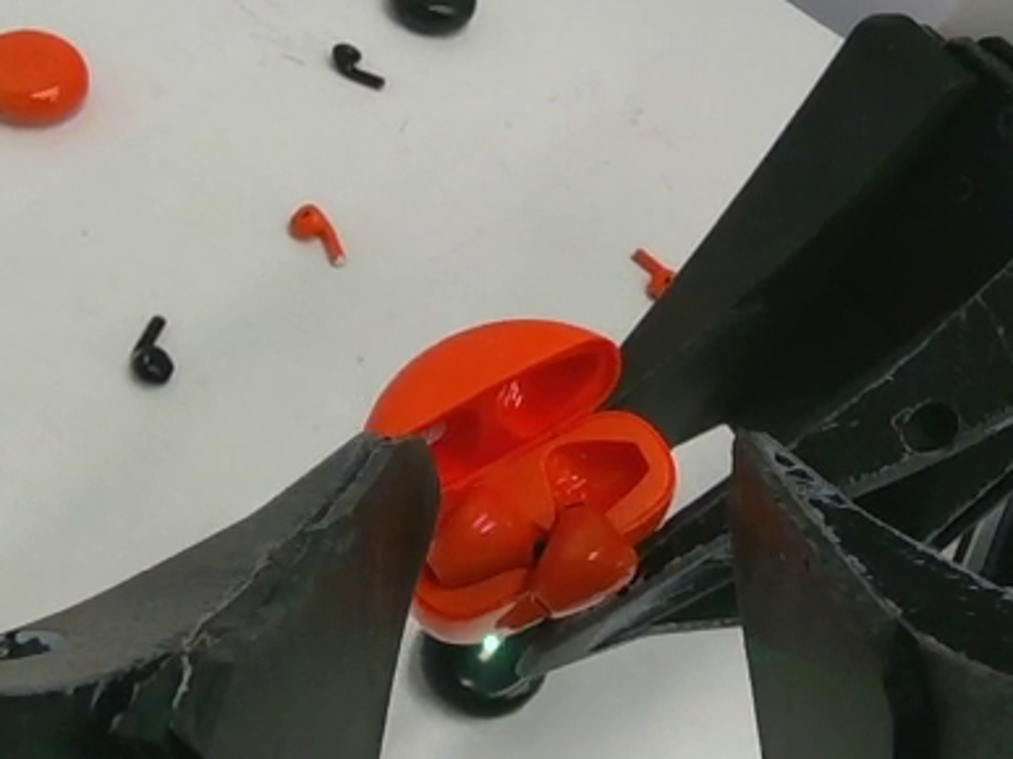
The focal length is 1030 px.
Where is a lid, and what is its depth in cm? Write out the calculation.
Position in the image: (503, 383)
Endpoints: (463, 333), (525, 444)
Size in the image = √((525 - 463)² + (444 - 333)²) = 127 px
True size ≈ 2.1 cm
Depth = focal length · true size / size in the image = 1030 · 2.1 / 127 = 17.0 cm
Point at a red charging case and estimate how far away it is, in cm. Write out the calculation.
Position in the image: (556, 482)
Endpoints: (484, 328), (565, 612)
Size in the image = √((565 - 484)² + (612 - 328)²) = 295 px
True size ≈ 4.7 cm
Depth = focal length · true size / size in the image = 1030 · 4.7 / 295 = 16.4 cm
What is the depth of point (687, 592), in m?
0.189
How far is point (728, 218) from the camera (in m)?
0.188
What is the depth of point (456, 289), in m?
0.486
